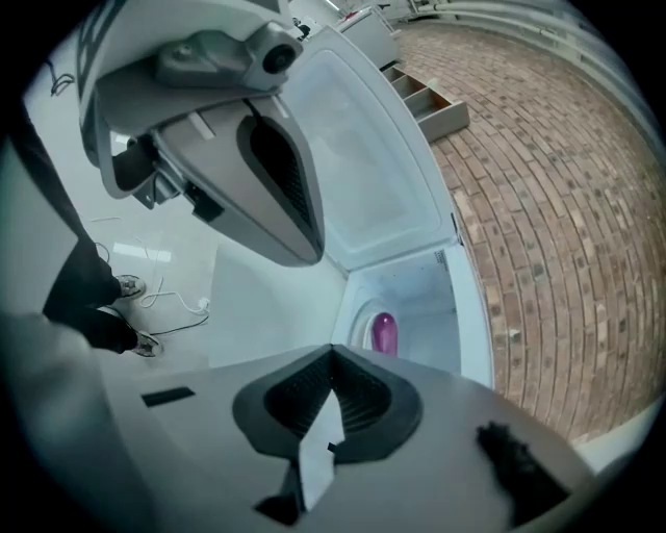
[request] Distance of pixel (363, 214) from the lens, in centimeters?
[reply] Approx. 25.1 cm
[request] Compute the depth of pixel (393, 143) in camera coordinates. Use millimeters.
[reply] Approx. 158 mm
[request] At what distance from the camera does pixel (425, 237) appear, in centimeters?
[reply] Approx. 23.3 cm
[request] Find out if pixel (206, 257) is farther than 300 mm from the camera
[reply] Yes
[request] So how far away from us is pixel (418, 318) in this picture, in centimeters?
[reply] Approx. 41.5 cm
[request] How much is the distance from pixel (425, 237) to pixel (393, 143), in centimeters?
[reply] Approx. 15.0 cm
